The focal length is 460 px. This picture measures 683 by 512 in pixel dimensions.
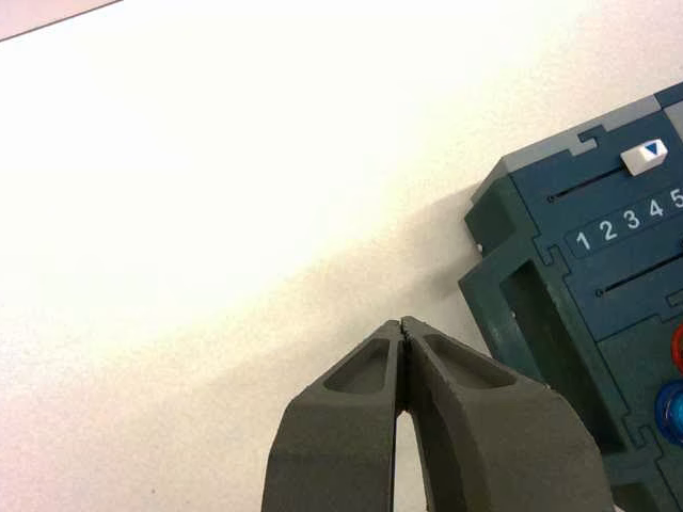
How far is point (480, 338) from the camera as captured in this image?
314mm

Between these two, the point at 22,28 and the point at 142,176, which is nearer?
the point at 142,176

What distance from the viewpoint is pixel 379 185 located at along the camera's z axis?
0.337 meters

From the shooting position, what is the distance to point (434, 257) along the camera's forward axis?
1.069 feet

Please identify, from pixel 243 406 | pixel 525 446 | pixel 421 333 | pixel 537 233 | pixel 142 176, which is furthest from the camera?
pixel 142 176

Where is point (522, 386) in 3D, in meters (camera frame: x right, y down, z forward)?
(0.035, 0.025, 0.086)

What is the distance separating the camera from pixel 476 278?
0.236 metres

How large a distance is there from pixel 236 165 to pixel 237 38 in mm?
105

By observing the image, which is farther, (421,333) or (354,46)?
(354,46)

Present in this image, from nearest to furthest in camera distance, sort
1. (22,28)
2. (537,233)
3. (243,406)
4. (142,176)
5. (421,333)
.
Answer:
(421,333), (537,233), (243,406), (142,176), (22,28)

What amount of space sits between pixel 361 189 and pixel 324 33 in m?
0.131

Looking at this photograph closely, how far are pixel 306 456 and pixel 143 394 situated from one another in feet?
0.929

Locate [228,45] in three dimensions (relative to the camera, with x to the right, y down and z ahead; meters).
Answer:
(-0.086, -0.164, 0.364)

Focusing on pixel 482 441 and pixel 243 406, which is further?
pixel 243 406

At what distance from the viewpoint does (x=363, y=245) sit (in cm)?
32.9

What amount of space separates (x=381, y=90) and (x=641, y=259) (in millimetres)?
216

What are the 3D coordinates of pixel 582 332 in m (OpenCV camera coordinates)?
(0.123, 0.039, 0.229)

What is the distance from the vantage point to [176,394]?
315 millimetres

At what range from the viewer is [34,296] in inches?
13.08

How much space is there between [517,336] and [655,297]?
0.254 feet

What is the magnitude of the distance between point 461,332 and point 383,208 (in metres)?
0.103

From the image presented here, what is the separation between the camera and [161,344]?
1.056 feet

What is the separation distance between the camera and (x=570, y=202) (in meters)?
0.241
